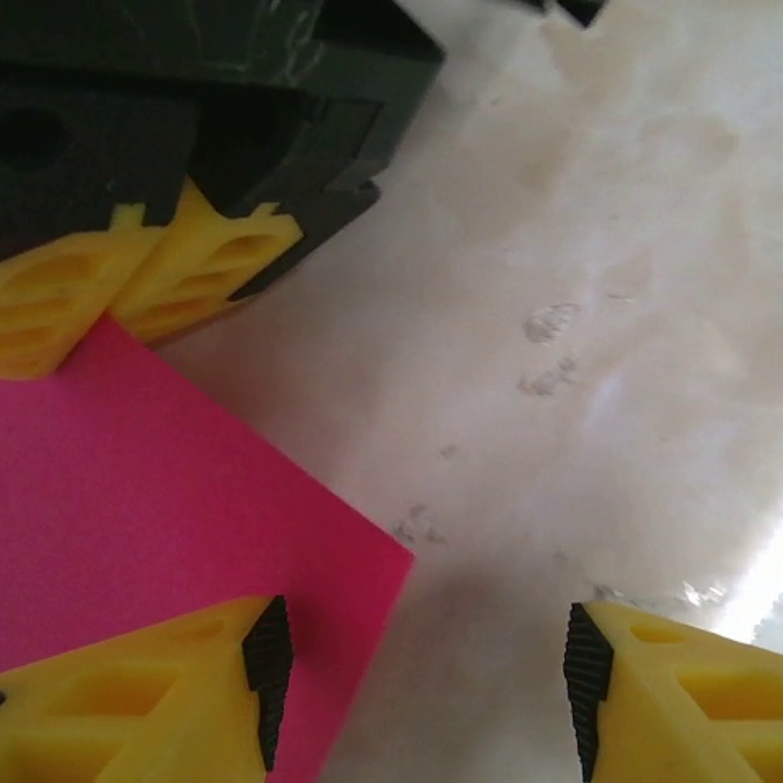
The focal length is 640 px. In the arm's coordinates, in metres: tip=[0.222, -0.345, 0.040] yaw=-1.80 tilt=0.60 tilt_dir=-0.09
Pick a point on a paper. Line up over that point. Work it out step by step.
Paper: pixel (95, 504)
Spot straight below the gripper: (442, 599)
Gap right in the image ≈ -0.058 m
Gap up in the image ≈ 0.017 m
Image right, in the arm's axes = (cos(yaw), sin(yaw)) = (cos(-1.80), sin(-1.80)) = (-0.227, -0.974)
Image up, in the arm's axes = (-sin(yaw), cos(yaw)) = (0.974, -0.227)
Move = gap right * image right + gap up * image up = -0.058 * (-0.227, -0.974) + 0.017 * (0.974, -0.227) = (0.030, 0.053) m
Goal = tip + move = (0.222, -0.345) + (0.030, 0.053) = (0.252, -0.292) m
Length of the move = sqrt(0.030^2 + 0.053^2) = 0.061 m
Lined up before moving (within 0.02 m)? 0.061 >= 0.02, so no
